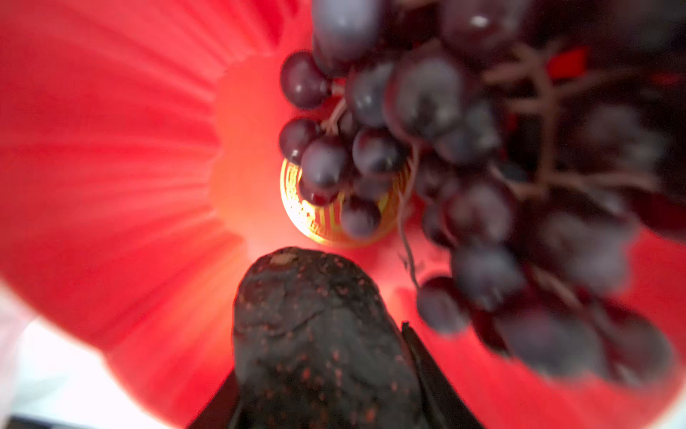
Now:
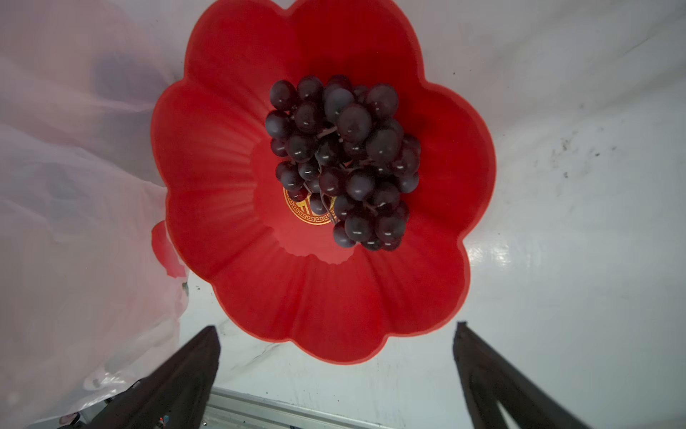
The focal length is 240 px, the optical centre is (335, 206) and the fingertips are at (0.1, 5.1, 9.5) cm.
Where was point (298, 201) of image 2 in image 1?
[314, 204]
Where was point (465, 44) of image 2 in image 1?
out of view
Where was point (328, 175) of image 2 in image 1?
[486, 195]
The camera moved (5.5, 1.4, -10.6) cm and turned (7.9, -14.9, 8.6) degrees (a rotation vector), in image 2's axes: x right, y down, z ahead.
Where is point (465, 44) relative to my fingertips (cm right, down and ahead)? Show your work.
Match in image 1: out of view, so can't triangulate
Depth ~ 15.6 cm
Right of the camera ~ 8.5 cm
Down from the camera ~ -9.8 cm
Offset = (right, down, depth) - fingertips = (8.5, -9.8, 15.6) - (0.1, 5.1, 9.5) = (8.4, -14.9, 6.1) cm
If I closed now, would that point be between the fingertips? no
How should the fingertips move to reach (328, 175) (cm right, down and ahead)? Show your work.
Match in image 1: (486, 195)
Lens distortion: small
Corrected for the turn = (486, 195) rotated by (-7.9, 14.9, -8.6) degrees = (590, 196)
Parallax in x = 590 - 328 = 262 px
Pixels from centre = 590 - 335 = 255 px
Depth = (focal length * move right - pixels from centre * move ahead) / parallax = (240 * 5.5 - 255 * (-10.6)) / 262 = (1320 - (-2703)) / 262 = 4023 / 262 = 15.4 cm
Right of the camera ~ -0.4 cm
Down from the camera ~ -1.8 cm
Offset = (right, down, depth) - fingertips = (-0.4, -1.8, 15.4) - (0.1, 5.1, 9.5) = (-0.5, -6.9, 5.9) cm
If I closed now, would that point be between the fingertips? no
